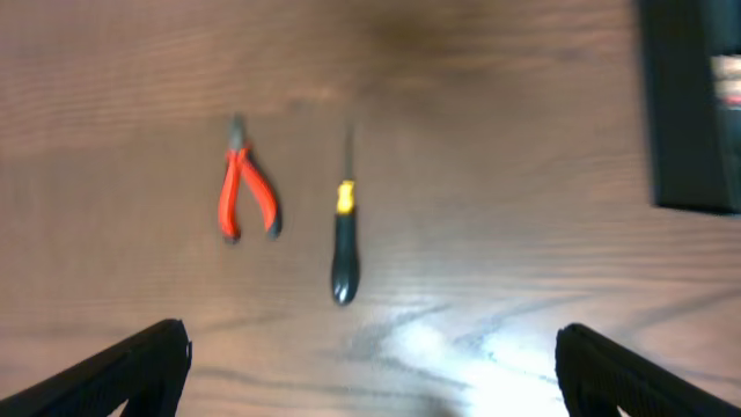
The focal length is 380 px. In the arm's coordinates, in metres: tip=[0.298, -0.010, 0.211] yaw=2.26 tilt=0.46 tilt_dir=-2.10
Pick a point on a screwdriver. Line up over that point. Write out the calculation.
Screwdriver: pixel (345, 262)
Where the gripper would land: (417, 242)
Gap right in the picture ≈ -0.058 m
Gap up in the picture ≈ -0.016 m
Picture right, in the arm's axes = (cos(yaw), sin(yaw)) = (cos(2.26), sin(2.26)) = (-0.636, 0.772)
Picture up, in the arm's axes = (-sin(yaw), cos(yaw)) = (-0.772, -0.636)
Move = gap right × picture right + gap up × picture up = -0.058 × (-0.636, 0.772) + (-0.016) × (-0.772, -0.636) = (0.049, -0.035) m
New position = tip + move = (0.298, -0.010) + (0.049, -0.035) = (0.347, -0.045) m
Distance to move = √(0.049² + (-0.035)²) = 0.060 m
Lined up before the move (within 0.02 m)? 0.060 ≥ 0.02, so no
